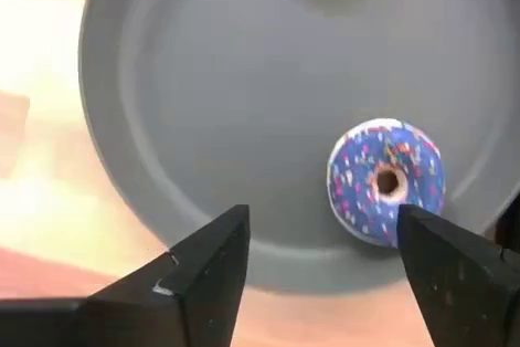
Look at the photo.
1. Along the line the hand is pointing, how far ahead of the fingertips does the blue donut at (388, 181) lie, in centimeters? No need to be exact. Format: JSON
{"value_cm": 4}
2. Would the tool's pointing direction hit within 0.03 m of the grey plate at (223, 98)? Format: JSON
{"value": false}
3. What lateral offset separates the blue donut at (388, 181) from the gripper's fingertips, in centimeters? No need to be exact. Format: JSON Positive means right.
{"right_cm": 3}
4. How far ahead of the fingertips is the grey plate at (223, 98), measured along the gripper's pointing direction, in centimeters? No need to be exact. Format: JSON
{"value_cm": 7}
